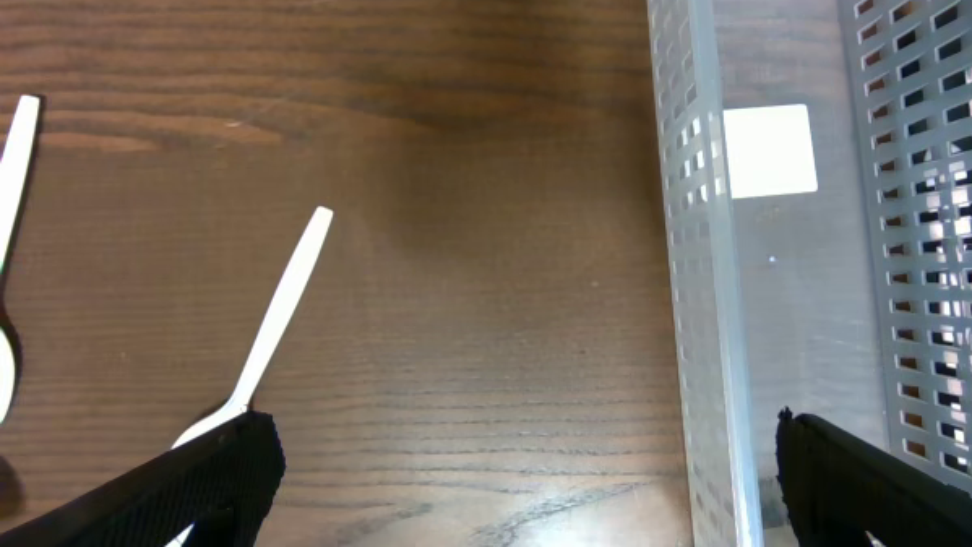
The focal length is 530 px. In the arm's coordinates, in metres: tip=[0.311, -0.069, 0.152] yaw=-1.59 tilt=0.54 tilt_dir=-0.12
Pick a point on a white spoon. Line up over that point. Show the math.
White spoon: pixel (17, 158)
Going straight down, the gripper lands at: (500, 351)
Offset right in the image: about -0.234 m
Offset up in the image: about 0.092 m
Image right, in the arm's axes = (cos(yaw), sin(yaw)) = (cos(-1.59), sin(-1.59)) = (-0.019, -1.000)
Image up, in the arm's axes = (-sin(yaw), cos(yaw)) = (1.000, -0.019)
Move = offset right * image right + offset up * image up = -0.234 * (-0.019, -1.000) + 0.092 * (1.000, -0.019) = (0.096, 0.232) m
New position = tip + move = (0.311, -0.069) + (0.096, 0.232) = (0.407, 0.163) m
Length of the move = sqrt(0.096^2 + 0.232^2) = 0.251 m
Already lined up (within 0.02 m)? 0.251 >= 0.02, so no
